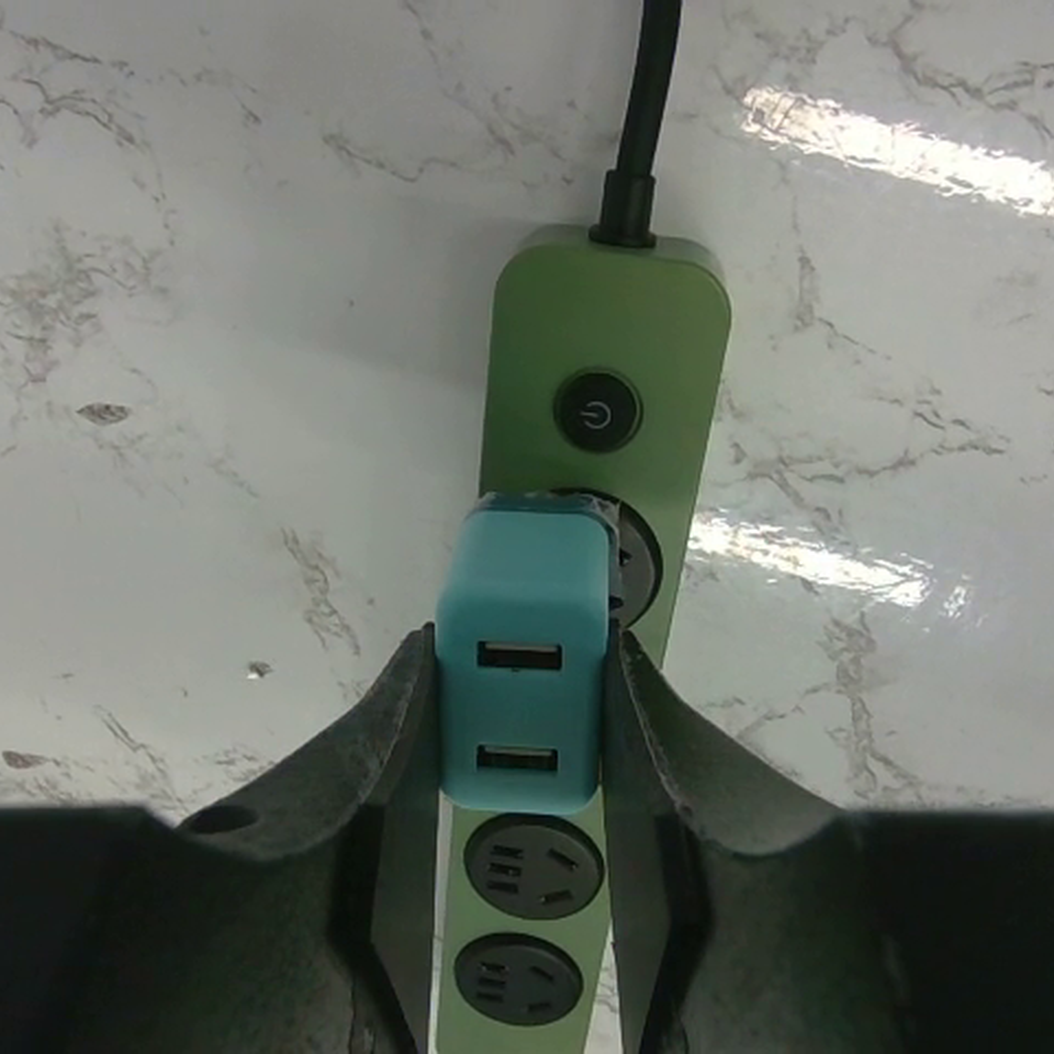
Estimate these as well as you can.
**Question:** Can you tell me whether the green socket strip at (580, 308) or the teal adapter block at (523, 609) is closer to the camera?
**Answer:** teal adapter block

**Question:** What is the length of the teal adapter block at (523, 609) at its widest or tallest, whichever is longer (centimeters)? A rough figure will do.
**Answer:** 5

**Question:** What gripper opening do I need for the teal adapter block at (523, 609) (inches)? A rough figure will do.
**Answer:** 1

